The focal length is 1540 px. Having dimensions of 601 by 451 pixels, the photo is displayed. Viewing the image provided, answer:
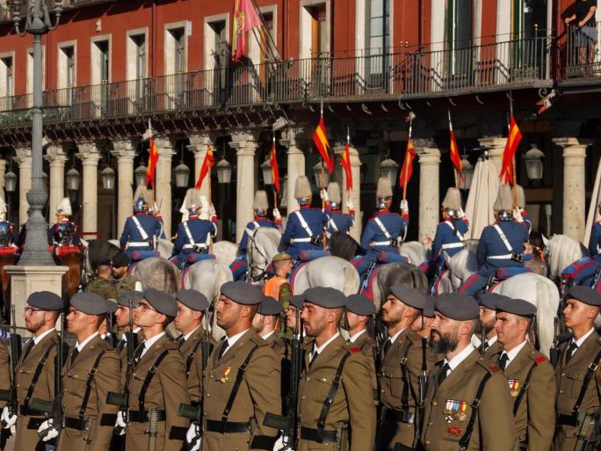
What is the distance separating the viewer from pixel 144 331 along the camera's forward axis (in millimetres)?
10254

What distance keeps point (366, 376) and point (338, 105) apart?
21588 mm

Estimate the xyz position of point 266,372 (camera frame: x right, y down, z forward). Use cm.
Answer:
(-20, 89, 930)

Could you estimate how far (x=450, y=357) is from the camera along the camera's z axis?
8.23m

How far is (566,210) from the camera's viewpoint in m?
26.1

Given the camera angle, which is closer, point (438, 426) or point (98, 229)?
point (438, 426)

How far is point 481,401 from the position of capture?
312 inches

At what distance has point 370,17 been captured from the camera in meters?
30.7

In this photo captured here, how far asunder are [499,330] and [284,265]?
403 inches

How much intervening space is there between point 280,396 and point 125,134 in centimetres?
2854

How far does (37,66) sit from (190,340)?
8.94m

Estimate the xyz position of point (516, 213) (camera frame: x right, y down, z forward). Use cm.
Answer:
(251, -14, 1794)

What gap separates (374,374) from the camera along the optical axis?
29.4 feet

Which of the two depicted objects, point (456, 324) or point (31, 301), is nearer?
point (456, 324)

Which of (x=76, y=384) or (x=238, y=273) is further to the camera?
(x=238, y=273)

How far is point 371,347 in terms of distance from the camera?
1014 cm

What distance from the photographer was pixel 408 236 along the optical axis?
30191 millimetres

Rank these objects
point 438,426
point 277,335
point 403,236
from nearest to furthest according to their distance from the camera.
point 438,426
point 277,335
point 403,236

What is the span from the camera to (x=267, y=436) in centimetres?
914

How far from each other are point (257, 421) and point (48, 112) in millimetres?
32285

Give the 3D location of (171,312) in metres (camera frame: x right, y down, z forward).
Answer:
(-0.85, 0.58, 10.17)

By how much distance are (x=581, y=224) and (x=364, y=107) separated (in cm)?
533

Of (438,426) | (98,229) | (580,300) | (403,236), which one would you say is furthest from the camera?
(98,229)
